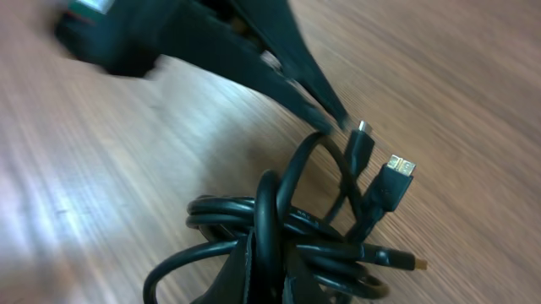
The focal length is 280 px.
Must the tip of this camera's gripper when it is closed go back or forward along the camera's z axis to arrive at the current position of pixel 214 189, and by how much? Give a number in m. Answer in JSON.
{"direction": "forward", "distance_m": 0.169}

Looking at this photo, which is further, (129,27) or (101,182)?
(101,182)

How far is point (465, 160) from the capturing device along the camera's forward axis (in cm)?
24.8

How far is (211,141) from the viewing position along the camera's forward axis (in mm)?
280

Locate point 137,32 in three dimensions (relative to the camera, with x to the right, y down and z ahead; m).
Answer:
(-0.043, -0.039, 0.089)

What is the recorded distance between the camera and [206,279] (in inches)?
9.40

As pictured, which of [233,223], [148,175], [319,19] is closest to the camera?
[233,223]

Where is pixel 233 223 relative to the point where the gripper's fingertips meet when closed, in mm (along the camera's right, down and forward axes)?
(-14, -4, 22)

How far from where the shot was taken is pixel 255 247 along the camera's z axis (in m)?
0.09

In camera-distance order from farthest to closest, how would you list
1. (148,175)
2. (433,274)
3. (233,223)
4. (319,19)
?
(319,19), (148,175), (433,274), (233,223)

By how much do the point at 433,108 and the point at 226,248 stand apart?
250 millimetres

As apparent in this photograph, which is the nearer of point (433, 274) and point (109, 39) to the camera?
point (109, 39)

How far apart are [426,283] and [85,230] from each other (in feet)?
1.02

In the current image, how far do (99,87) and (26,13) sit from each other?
0.18 m

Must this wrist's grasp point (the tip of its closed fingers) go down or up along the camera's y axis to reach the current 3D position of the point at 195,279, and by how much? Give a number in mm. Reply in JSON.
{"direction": "down", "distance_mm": 77}

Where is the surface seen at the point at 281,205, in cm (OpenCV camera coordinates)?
(0.5, 1.8, 9.3)

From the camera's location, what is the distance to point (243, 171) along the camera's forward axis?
10.49 inches

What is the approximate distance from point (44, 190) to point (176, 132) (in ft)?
0.49

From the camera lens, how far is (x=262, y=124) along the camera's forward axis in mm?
280

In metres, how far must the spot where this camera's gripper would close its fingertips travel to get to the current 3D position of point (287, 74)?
0.06

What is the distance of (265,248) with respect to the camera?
8.2 cm

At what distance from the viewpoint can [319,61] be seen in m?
0.30

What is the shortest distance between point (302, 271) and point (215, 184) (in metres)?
0.20

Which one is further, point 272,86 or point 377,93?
point 377,93

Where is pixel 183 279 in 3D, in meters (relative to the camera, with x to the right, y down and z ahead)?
(-0.074, 0.114, 0.241)

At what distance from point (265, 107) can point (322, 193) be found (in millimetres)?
105

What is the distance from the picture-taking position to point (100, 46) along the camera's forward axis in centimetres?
9.2
